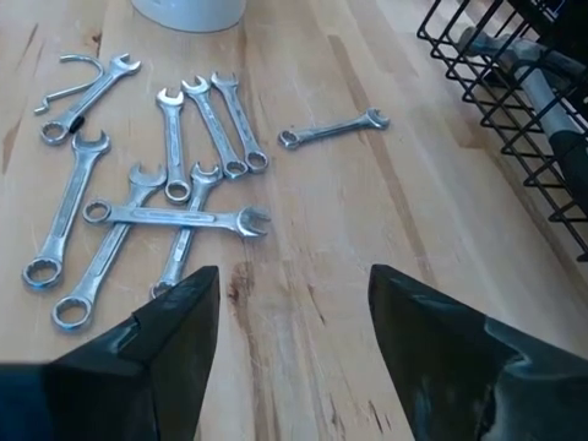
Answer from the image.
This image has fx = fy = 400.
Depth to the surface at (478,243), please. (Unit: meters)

approx. 0.30 m

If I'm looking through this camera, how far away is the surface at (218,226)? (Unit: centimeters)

approx. 24 cm

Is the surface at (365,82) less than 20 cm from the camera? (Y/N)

N

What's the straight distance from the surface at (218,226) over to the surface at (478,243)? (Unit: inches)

approx. 7 in

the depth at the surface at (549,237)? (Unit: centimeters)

approx. 32 cm

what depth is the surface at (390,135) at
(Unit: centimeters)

approx. 35 cm

